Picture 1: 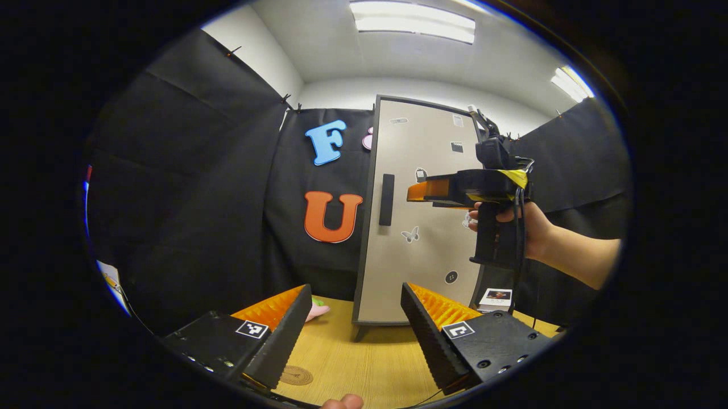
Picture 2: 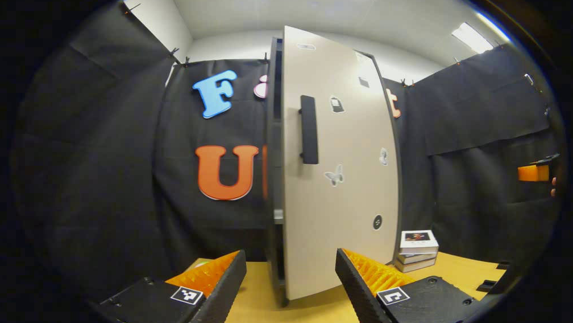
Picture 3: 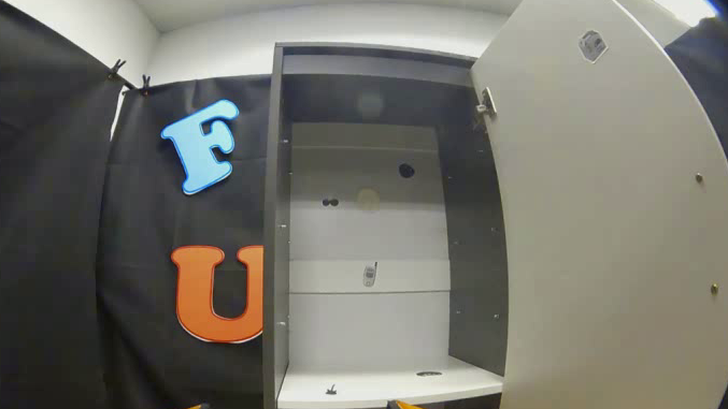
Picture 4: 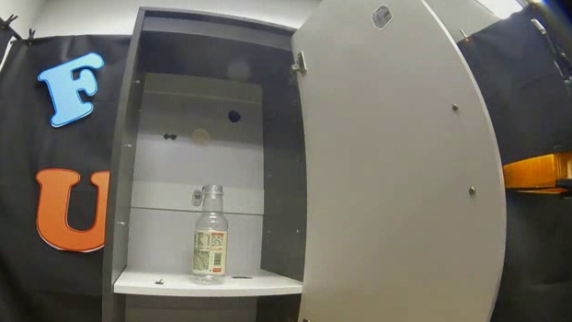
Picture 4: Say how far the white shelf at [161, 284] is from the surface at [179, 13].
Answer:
Around 635 millimetres
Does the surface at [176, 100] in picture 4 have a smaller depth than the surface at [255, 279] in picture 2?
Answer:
No
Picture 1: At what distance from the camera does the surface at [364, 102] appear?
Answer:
Around 1594 millimetres
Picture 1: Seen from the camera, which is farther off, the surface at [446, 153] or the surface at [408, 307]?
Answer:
The surface at [446, 153]
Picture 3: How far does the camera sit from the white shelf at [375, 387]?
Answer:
Around 418 millimetres
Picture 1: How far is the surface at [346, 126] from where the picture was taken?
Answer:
Around 1074 millimetres
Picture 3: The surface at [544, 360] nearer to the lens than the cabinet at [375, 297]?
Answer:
Yes
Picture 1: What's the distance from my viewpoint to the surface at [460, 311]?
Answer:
Around 87 millimetres
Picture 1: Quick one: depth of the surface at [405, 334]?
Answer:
Around 496 millimetres
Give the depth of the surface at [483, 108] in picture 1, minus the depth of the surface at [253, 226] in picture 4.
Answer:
654 millimetres
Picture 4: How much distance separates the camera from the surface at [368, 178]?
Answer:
Around 393 millimetres
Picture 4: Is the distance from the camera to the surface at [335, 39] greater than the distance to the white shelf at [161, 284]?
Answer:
Yes
